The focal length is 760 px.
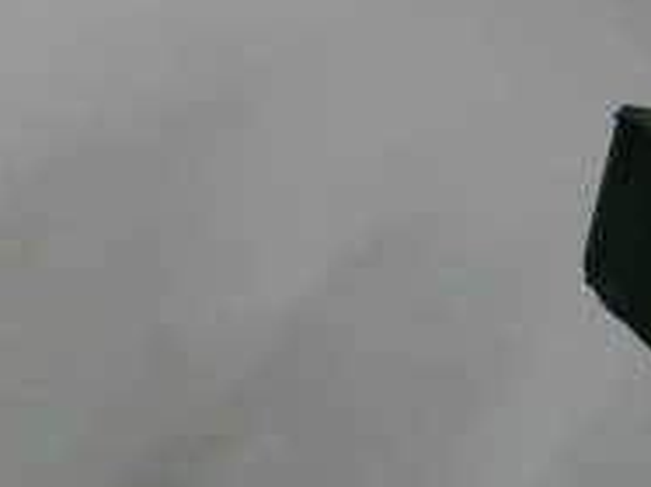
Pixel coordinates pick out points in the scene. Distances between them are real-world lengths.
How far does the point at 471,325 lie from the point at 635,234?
0.257ft

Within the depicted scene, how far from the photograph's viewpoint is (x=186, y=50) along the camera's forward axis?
0.664 feet

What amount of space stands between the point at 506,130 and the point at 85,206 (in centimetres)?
10.6

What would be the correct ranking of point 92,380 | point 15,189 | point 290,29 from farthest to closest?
1. point 290,29
2. point 15,189
3. point 92,380

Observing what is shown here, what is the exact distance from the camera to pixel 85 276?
0.169 m

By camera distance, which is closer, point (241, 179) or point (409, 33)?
point (241, 179)

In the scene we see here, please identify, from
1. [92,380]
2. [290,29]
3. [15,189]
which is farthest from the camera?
[290,29]

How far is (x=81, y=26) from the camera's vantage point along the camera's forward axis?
0.672 feet

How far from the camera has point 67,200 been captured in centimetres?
17.8

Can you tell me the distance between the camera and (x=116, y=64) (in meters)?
0.199

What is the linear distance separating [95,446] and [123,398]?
1.1 cm

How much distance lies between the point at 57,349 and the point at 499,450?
9.4cm

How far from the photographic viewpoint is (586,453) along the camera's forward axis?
0.157 metres

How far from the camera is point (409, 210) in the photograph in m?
0.182

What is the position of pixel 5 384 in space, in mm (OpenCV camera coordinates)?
(-68, 30, 155)

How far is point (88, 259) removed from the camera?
171 millimetres

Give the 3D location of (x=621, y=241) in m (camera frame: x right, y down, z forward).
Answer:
(0.035, 0.000, 0.095)

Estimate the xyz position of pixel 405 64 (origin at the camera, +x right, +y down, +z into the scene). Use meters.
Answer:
(0.021, -0.048, 0.204)

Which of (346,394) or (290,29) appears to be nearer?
(346,394)

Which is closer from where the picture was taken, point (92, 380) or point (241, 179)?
point (92, 380)

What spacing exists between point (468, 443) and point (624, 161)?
0.081 metres

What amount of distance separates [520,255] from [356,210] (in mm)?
38

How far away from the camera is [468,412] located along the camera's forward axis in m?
0.160
